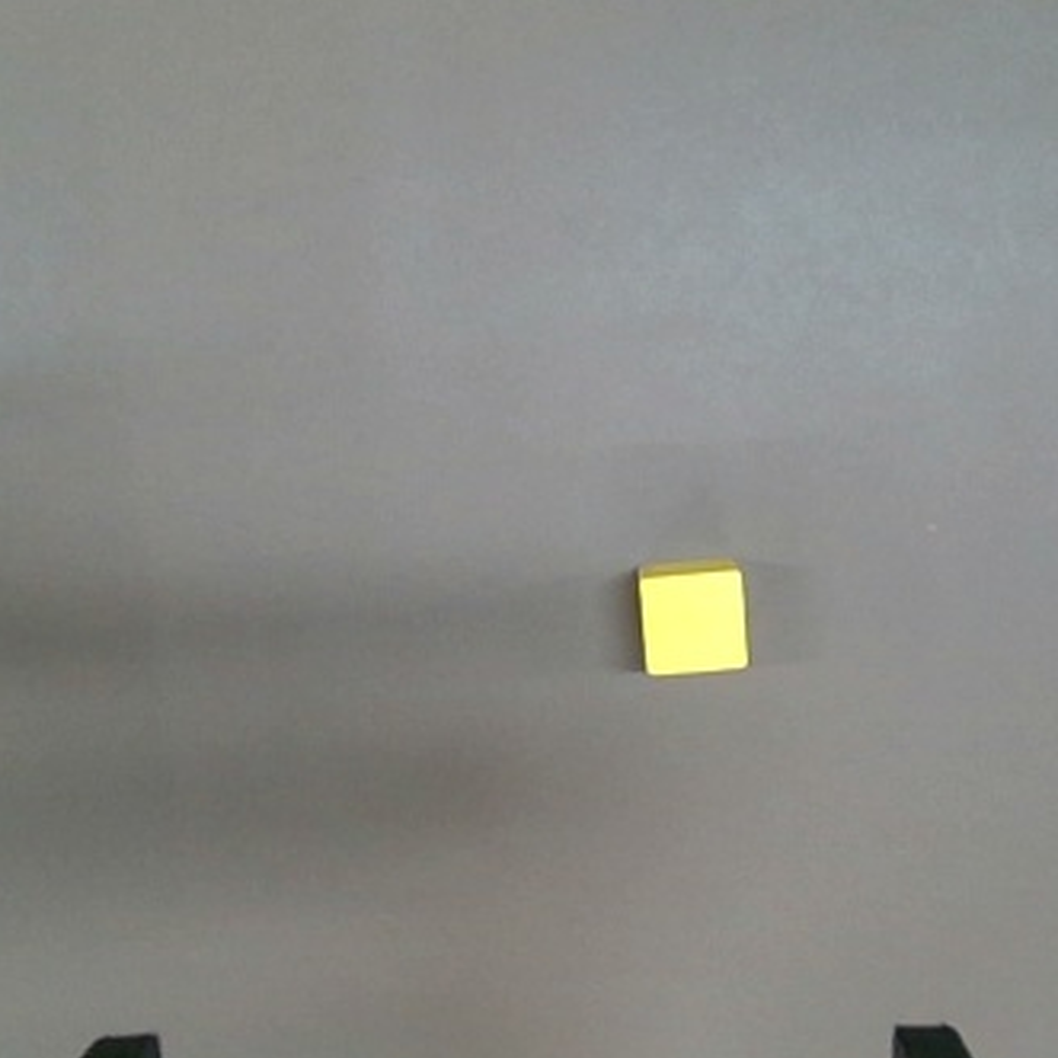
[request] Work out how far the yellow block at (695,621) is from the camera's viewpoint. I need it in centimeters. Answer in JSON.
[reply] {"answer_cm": 60.3}
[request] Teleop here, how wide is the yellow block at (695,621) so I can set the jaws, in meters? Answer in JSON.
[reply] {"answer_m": 0.054}
